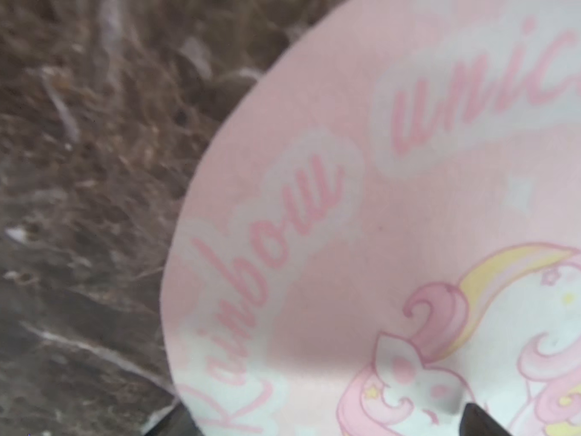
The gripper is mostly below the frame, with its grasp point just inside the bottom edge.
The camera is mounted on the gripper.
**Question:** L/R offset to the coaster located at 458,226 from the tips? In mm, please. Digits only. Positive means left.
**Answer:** -32

